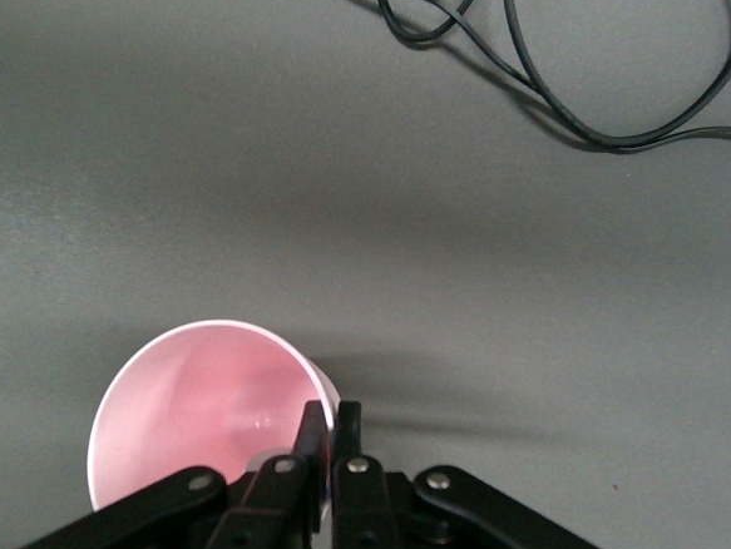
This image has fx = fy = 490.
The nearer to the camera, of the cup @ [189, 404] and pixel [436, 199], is the cup @ [189, 404].
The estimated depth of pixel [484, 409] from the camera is 24 centimetres.
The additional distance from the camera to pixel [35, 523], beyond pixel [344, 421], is 8 centimetres.
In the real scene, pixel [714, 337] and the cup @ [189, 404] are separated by 25 centimetres, point to point.
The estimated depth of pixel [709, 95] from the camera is 24 centimetres.
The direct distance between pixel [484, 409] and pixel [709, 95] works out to 19 centimetres.
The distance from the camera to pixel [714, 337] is 24 centimetres.
